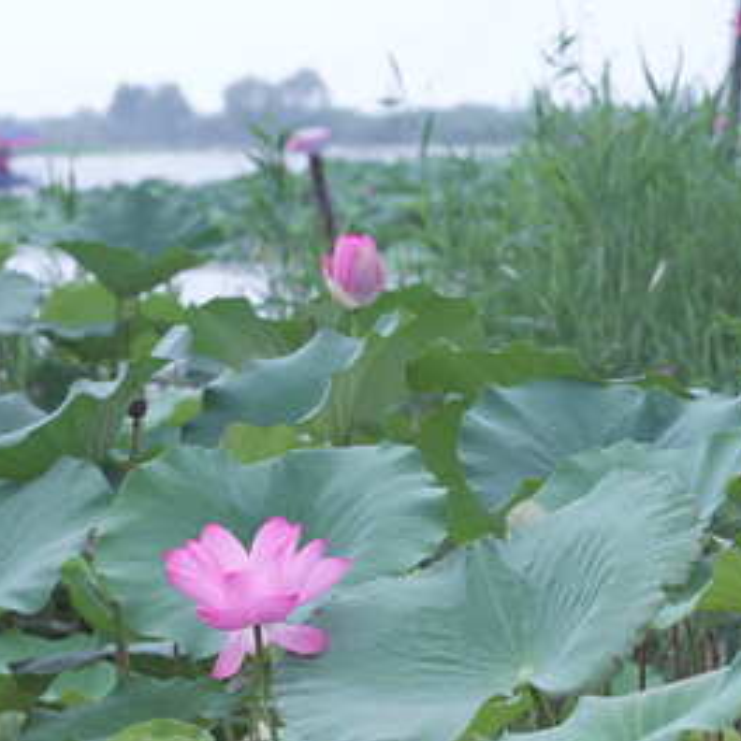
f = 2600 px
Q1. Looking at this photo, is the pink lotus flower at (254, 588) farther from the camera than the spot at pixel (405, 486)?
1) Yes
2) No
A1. 2)

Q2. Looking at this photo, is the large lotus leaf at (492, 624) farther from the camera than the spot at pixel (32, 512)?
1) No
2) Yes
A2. 1)

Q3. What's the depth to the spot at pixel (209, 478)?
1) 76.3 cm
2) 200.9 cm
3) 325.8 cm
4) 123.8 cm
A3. 3)

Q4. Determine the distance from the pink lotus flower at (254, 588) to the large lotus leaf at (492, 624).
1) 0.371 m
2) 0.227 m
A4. 1)

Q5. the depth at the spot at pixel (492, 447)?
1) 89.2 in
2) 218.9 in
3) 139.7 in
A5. 3)

